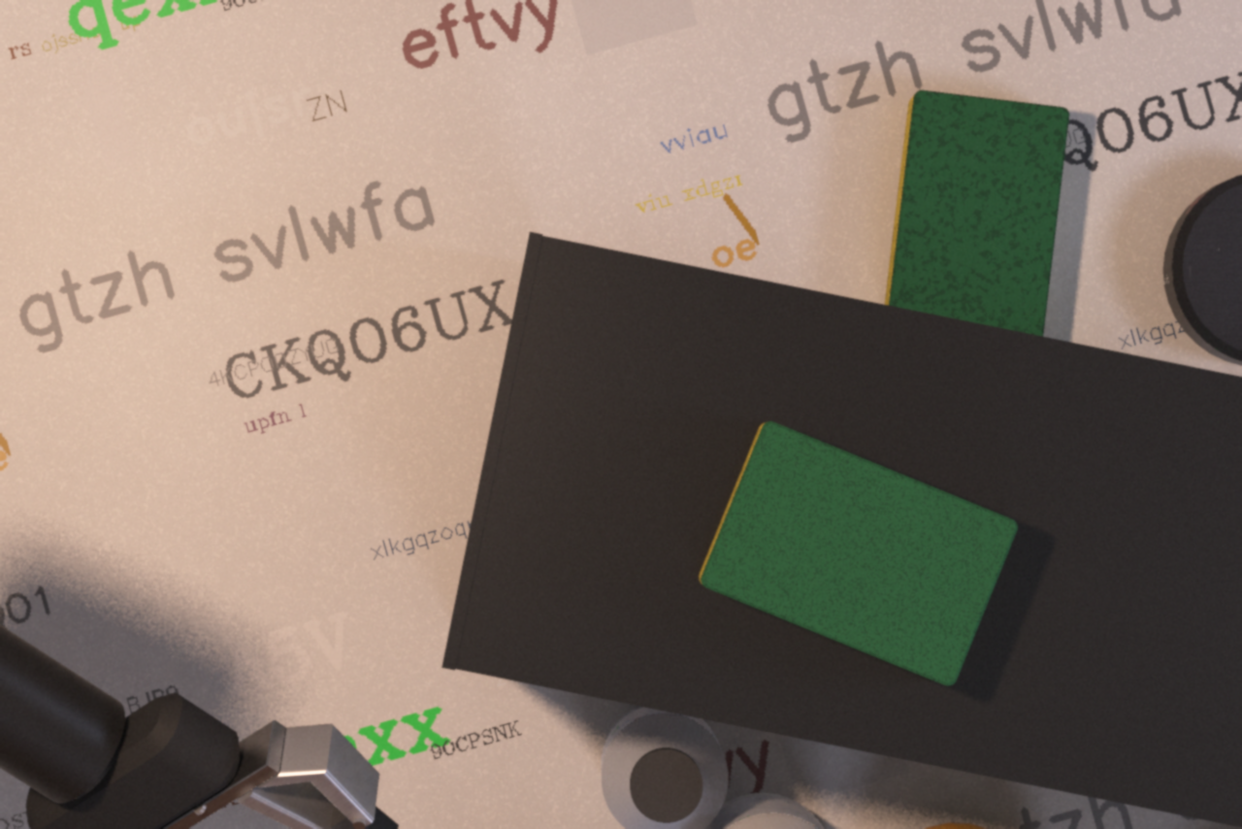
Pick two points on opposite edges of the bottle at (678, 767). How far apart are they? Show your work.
Real size ≈ 5.2 cm
Opposite edges: (602, 767), (726, 767)
Size in pixels = 726 − 602 = 124 px
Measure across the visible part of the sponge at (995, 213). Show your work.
Real size ≈ 7.0 cm
Opposite edges: (897, 202), (1056, 221)
Size in pixels = √((1056 − 897)² + (221 − 202)²) = 160 px
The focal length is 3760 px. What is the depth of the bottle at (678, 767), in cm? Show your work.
Depth = focal length × real size / size in pixels = 3760 × 5.2 / 124 = 157.7 cm
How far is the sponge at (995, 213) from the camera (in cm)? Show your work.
Depth = focal length × real size / size in pixels = 3760 × 7.0 / 160 = 164.5 cm
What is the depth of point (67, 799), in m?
1.28
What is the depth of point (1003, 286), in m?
1.63
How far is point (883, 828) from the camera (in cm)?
166.4
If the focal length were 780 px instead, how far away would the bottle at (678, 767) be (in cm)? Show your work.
Depth = focal length × real size / size in pixels = 780 × 5.2 / 124 = 32.7 cm
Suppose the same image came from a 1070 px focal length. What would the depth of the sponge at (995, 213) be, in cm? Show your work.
Depth = focal length × real size / size in pixels = 1070 × 7.0 / 160 = 46.8 cm
